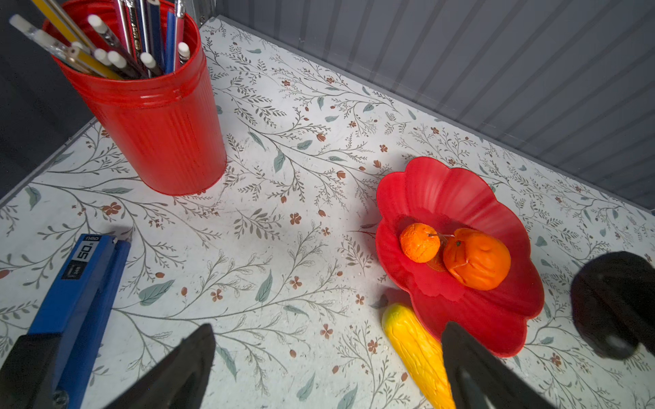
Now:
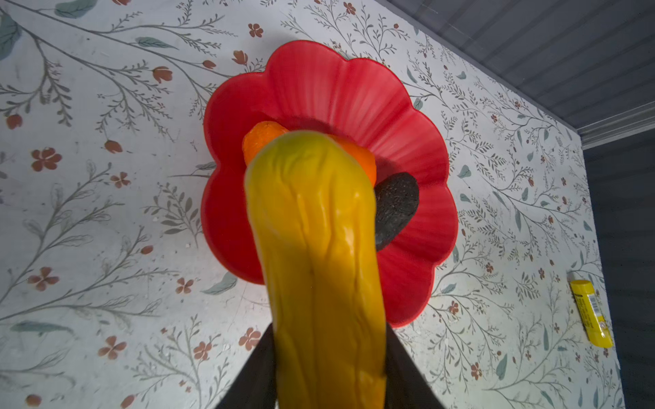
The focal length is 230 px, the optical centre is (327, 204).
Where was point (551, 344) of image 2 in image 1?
out of view
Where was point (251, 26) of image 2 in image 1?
[381, 146]
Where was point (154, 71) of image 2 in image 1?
[337, 173]
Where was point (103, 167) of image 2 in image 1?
[318, 224]
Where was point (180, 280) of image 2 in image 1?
[357, 295]
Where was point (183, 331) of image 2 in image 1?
[361, 330]
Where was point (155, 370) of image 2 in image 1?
[348, 352]
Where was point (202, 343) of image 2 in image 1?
[372, 340]
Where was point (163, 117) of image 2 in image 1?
[343, 198]
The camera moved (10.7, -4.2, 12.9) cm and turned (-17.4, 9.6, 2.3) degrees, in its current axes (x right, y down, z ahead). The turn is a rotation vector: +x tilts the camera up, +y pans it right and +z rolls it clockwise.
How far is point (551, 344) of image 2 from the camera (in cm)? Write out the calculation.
Match in image 1: out of view, so can't triangulate
Depth: about 35.0 cm
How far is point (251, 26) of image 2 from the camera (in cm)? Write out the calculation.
Match in image 1: (381, 146)
Lens distortion: small, but non-square pixels can throw off triangulation
Depth: about 25.1 cm
